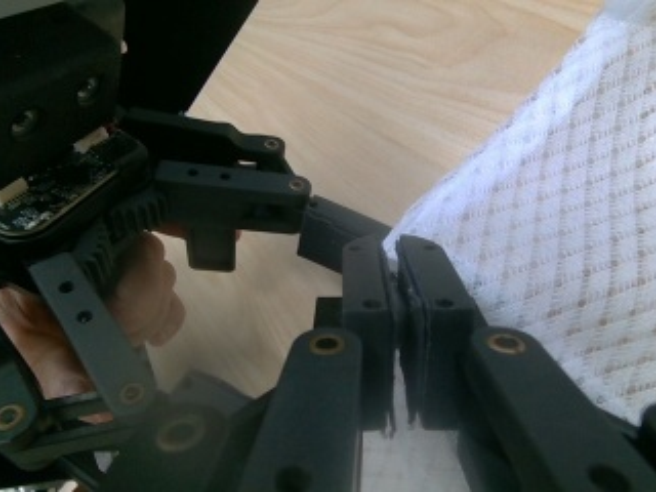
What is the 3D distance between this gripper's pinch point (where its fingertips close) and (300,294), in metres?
0.105

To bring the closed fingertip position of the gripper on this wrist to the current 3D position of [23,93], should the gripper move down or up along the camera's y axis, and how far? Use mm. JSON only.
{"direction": "up", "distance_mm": 40}

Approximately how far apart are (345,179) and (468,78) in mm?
70

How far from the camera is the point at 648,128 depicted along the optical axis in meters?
0.125

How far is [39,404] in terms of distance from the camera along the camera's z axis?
4.01 inches

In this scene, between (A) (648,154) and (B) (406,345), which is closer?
(B) (406,345)

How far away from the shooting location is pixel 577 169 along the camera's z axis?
0.133 m

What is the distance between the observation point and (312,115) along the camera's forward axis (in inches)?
9.81

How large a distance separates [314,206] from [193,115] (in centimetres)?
24.0

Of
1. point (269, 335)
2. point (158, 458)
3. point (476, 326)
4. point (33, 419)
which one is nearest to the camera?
point (158, 458)

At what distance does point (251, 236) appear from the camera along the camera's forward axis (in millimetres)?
255

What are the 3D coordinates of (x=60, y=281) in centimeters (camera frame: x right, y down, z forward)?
(-6.4, 0.9, 10.9)

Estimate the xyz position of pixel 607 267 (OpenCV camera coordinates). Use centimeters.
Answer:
(7.9, 0.6, 12.1)

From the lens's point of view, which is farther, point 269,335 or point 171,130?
point 269,335

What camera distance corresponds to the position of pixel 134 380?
0.104 m

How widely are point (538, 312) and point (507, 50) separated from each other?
11.2 cm

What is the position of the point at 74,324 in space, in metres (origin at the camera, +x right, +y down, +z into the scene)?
(-0.057, 0.018, 0.104)

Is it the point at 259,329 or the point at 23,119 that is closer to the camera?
the point at 23,119

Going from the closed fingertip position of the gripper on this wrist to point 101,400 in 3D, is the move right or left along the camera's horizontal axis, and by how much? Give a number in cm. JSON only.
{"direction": "left", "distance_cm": 6.9}

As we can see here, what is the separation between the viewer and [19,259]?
0.381 ft

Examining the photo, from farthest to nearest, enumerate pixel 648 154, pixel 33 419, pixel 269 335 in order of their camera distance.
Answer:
pixel 269 335, pixel 648 154, pixel 33 419

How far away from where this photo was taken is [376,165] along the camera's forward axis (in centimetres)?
20.4

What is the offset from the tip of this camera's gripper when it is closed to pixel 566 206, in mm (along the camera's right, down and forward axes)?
(59, -19, 21)

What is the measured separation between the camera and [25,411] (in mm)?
99

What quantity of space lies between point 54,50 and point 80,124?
0.023 m

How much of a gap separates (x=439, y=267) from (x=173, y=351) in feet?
0.738

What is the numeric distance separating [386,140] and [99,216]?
0.125 metres
